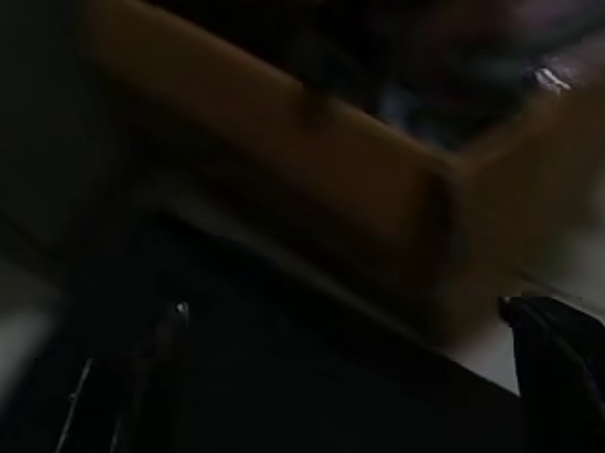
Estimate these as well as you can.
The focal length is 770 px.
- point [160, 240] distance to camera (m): 0.856
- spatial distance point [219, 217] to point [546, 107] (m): 0.434
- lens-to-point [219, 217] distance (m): 0.851
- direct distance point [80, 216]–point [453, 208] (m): 0.528
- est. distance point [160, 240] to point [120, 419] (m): 0.791
